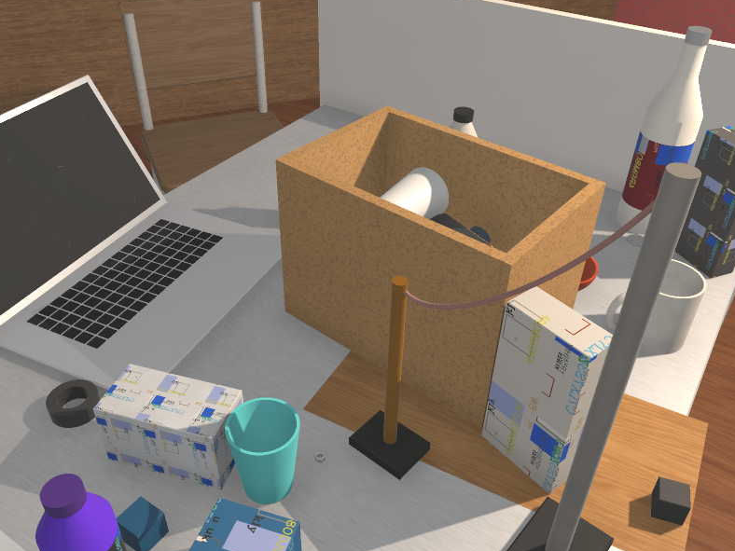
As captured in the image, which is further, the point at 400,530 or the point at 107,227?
the point at 107,227

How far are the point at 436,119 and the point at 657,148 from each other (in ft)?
1.44

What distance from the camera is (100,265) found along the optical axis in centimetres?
95.1

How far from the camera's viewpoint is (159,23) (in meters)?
2.05

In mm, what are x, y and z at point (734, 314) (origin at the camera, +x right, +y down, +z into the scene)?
(1197, 128, 2258)

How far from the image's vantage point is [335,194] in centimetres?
72.9

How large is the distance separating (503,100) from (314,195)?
58.3 centimetres

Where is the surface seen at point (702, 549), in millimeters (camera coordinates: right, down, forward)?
(765, 626, 1582)

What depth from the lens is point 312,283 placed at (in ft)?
2.73

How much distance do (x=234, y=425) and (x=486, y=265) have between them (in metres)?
0.28

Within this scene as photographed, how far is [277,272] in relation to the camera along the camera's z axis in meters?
0.97

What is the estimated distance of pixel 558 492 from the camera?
0.69m

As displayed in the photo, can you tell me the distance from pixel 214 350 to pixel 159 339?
6.6cm

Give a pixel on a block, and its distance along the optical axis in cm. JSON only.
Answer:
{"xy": [142, 526], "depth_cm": 61.3}

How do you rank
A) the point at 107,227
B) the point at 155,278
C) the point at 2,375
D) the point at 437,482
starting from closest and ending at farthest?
1. the point at 437,482
2. the point at 2,375
3. the point at 155,278
4. the point at 107,227

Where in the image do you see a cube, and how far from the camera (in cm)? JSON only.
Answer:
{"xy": [671, 501], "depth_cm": 65.0}

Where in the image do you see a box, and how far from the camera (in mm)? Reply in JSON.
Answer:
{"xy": [714, 207], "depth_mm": 946}

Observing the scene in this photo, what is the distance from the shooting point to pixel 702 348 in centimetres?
86.3

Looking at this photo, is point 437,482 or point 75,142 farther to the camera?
point 75,142

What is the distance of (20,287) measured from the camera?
87.5 cm
